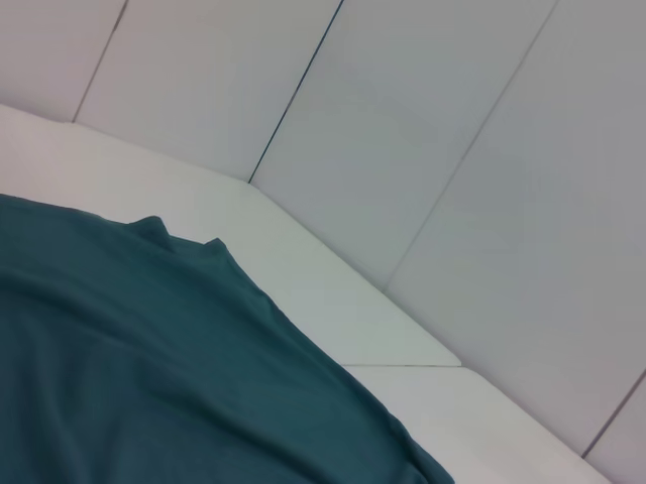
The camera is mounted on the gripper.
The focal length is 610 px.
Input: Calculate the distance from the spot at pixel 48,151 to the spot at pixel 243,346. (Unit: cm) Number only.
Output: 39.7
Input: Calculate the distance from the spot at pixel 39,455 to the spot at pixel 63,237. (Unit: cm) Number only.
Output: 28.1
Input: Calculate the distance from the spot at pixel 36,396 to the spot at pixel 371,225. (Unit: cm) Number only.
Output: 75.0
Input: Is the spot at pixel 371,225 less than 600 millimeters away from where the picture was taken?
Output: no
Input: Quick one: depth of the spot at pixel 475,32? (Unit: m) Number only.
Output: 0.978
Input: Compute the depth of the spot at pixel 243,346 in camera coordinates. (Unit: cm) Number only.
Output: 57.0
